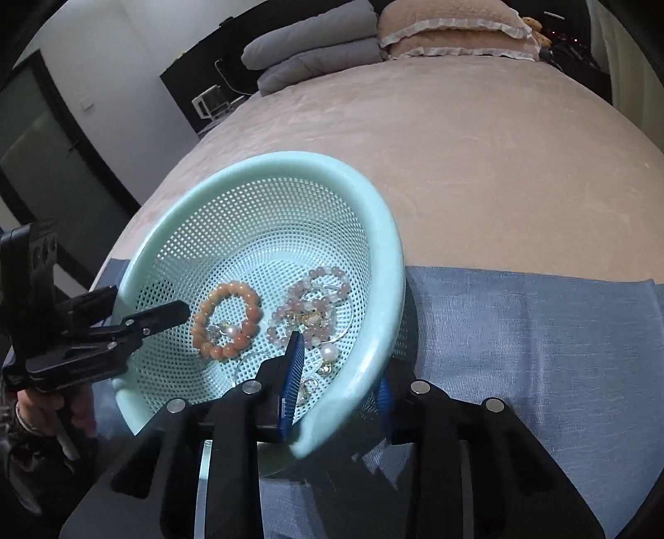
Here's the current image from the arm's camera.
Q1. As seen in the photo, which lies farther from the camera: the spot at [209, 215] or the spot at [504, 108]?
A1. the spot at [504, 108]

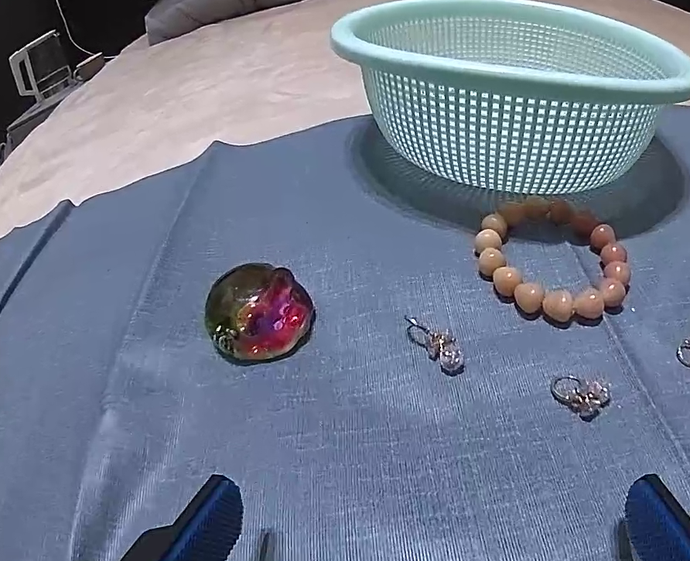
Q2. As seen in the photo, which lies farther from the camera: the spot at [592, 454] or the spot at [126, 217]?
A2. the spot at [126, 217]

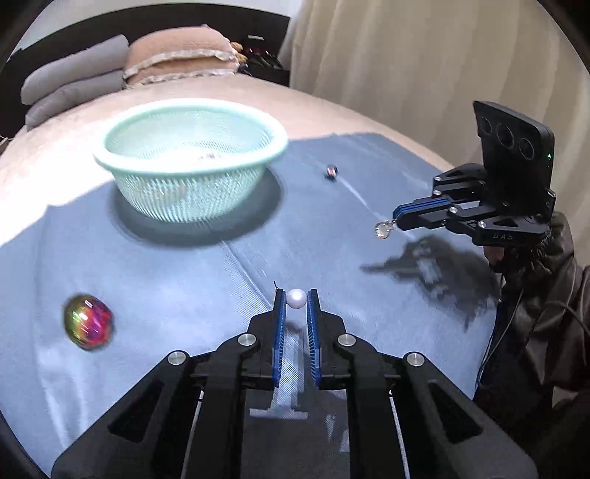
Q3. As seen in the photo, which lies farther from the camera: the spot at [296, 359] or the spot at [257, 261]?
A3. the spot at [257, 261]

